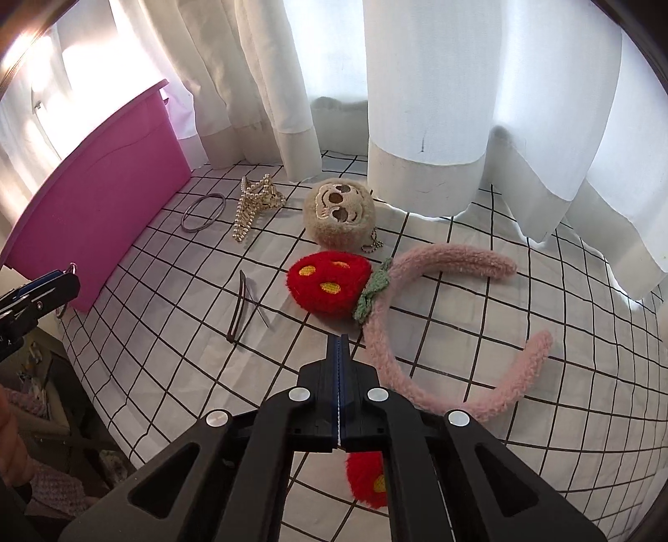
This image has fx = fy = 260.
<question>Is the surface at x=181, y=234 nearer to the point the photo was taken from than the surface at x=335, y=76?</question>
<answer>no</answer>
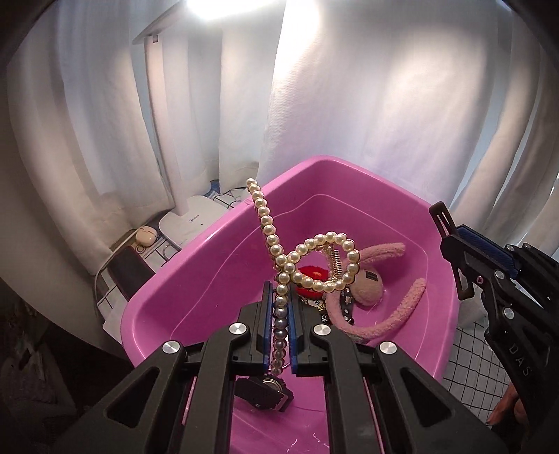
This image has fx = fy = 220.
<question>Is the surface at x=368, y=75 nearer to the point the photo was taken from than the surface at x=150, y=287?</question>
<answer>no</answer>
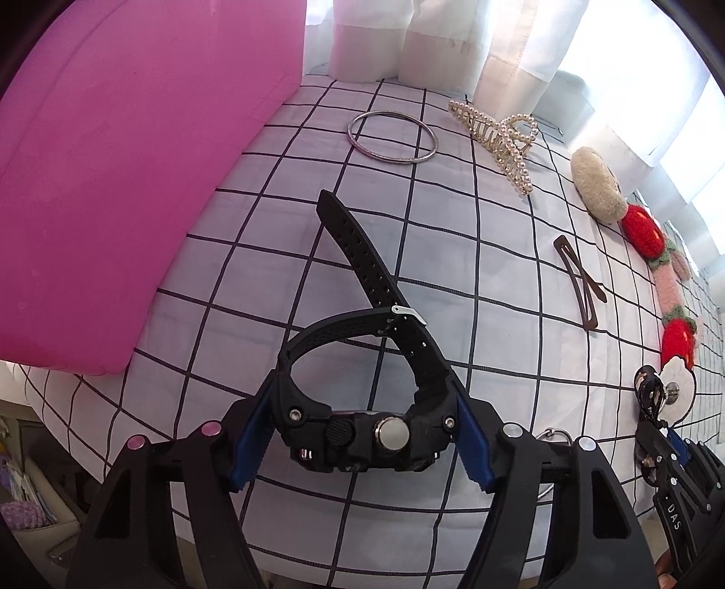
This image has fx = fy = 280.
<question>Is the surface at x=601, y=259 nearer to the point the photo was taken from than the surface at x=352, y=226?</question>
<answer>no</answer>
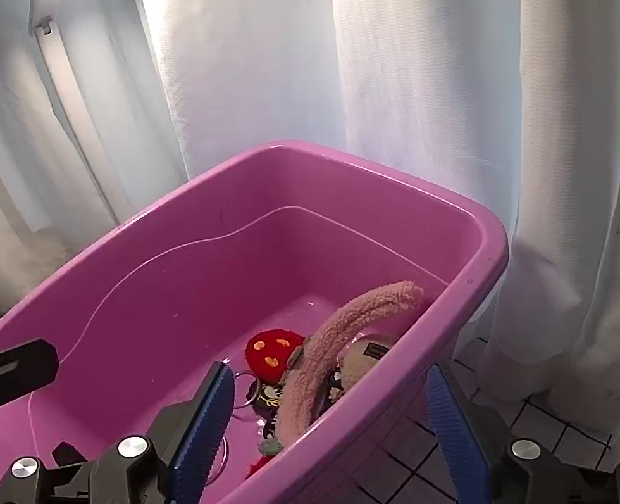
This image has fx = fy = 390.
<question>Is the surface at x=356, y=223 nearer to the point the photo was taken from than the surface at x=490, y=245?</question>
<answer>no</answer>
